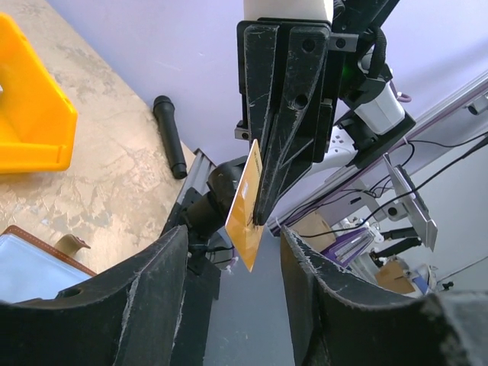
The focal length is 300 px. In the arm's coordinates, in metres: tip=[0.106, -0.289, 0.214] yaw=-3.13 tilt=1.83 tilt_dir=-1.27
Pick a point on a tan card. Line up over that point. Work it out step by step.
Tan card: pixel (245, 234)
Where the gripper would land: (232, 234)
Error right in the image ≈ 0.012 m
Error up in the image ≈ 0.016 m
Image right, in the arm's axes = (cos(yaw), sin(yaw)) = (cos(-3.13), sin(-3.13)) = (-1.000, -0.012)
Image up, in the arm's axes = (-sin(yaw), cos(yaw)) = (0.012, -1.000)
Move = error right × image right + error up × image up = 0.012 × (-1.000, -0.012) + 0.016 × (0.012, -1.000) = (-0.012, -0.016) m
Target = tip + move = (0.106, -0.289) + (-0.012, -0.016) = (0.094, -0.305) m
Distance to move = √((-0.012)² + (-0.016)²) = 0.02000 m
Already lined up (within 0.02 m)? 0.02000 ≥ 0.02, so no
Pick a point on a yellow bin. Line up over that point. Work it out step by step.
Yellow bin: pixel (38, 116)
Where the gripper would land: (232, 234)
Error right in the image ≈ -0.160 m
Error up in the image ≈ 0.208 m
Image right, in the arm's axes = (cos(yaw), sin(yaw)) = (cos(-3.13), sin(-3.13)) = (-1.000, -0.012)
Image up, in the arm's axes = (-sin(yaw), cos(yaw)) = (0.012, -1.000)
Move = error right × image right + error up × image up = -0.160 × (-1.000, -0.012) + 0.208 × (0.012, -1.000) = (0.162, -0.206) m
Target = tip + move = (0.106, -0.289) + (0.162, -0.206) = (0.268, -0.495) m
Distance to move = √(0.162² + (-0.206)²) = 0.262 m
Already lined up (within 0.02 m)? 0.262 ≥ 0.02, so no
